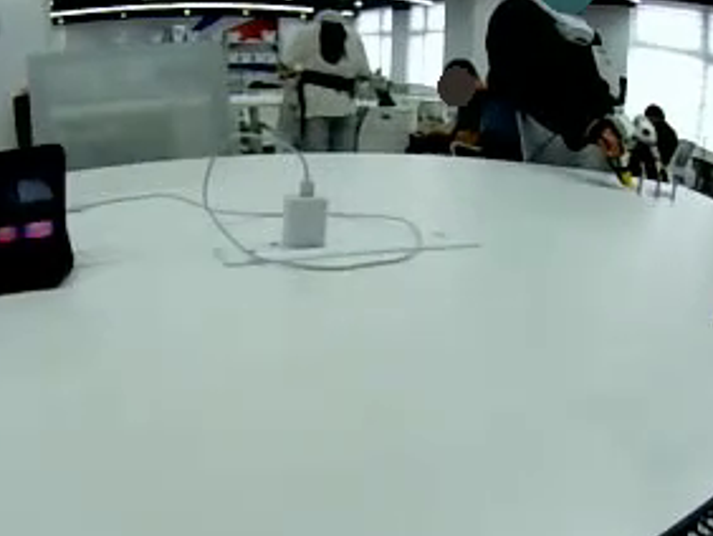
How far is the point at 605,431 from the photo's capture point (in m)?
0.305

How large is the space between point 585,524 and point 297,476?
0.149 metres

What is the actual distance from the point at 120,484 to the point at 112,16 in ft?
21.337

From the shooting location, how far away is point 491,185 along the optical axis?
102.4 centimetres

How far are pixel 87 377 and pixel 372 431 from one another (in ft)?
0.600

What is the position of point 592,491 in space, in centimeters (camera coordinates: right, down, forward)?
(13.3, 11.3, 25.2)

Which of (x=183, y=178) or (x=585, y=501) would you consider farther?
(x=183, y=178)

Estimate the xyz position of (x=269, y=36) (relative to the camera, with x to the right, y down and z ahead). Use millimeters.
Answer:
(-871, -2614, 5555)

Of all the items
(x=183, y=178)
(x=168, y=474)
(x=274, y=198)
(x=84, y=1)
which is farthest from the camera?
(x=84, y=1)

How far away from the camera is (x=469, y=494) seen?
24.6 centimetres

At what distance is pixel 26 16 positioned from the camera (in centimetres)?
374.3

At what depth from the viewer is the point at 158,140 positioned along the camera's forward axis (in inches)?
43.48

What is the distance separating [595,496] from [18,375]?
0.361 metres

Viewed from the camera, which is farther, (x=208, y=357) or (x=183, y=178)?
(x=183, y=178)

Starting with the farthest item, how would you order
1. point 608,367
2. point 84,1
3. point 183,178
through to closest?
point 84,1, point 183,178, point 608,367

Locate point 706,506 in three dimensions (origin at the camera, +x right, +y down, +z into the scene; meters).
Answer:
(0.200, 0.117, 0.228)

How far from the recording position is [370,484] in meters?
0.246

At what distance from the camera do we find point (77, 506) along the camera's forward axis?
20.4 cm

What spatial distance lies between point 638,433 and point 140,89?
1.119 metres

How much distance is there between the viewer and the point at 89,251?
52.4cm

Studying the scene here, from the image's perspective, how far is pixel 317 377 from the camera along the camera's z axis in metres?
0.332

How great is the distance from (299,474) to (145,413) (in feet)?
0.326

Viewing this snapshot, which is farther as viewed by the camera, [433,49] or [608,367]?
[433,49]
